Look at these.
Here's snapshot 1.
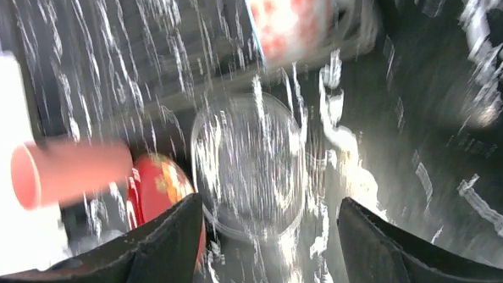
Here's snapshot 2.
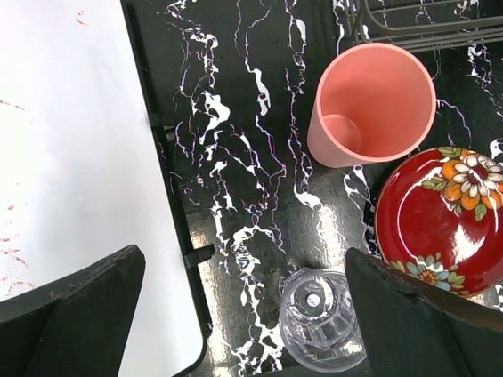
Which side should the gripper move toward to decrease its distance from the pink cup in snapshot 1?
Left.
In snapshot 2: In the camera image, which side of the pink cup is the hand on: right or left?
Left.
